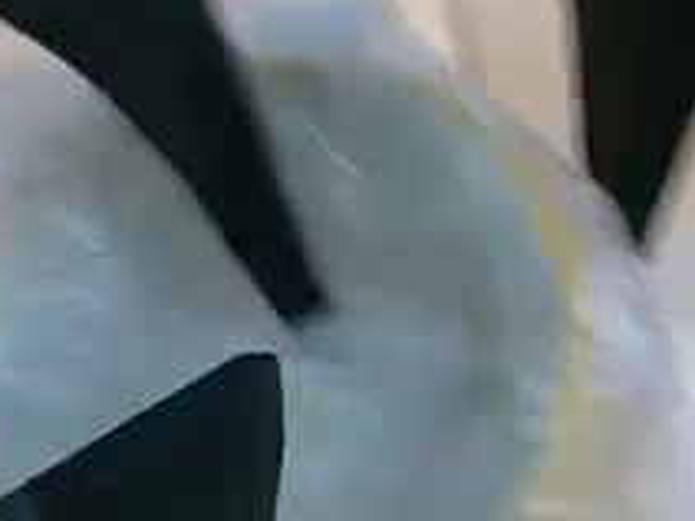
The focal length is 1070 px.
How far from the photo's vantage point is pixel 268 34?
0.279 metres

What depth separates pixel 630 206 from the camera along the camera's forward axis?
15.9cm

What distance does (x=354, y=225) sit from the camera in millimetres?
239

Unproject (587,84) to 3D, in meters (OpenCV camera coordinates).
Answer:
(0.037, -0.027, 0.162)

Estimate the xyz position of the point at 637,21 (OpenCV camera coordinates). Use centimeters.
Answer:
(4.1, -3.4, 14.6)

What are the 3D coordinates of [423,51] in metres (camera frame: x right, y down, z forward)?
(0.020, -0.054, 0.273)

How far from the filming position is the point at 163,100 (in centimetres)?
12.4

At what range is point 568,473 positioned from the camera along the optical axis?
0.774 ft

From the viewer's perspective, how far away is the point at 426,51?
273 millimetres

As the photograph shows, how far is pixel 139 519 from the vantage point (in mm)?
74

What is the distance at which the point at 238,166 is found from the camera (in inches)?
5.21

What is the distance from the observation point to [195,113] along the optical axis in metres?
0.126

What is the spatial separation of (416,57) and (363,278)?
0.229ft
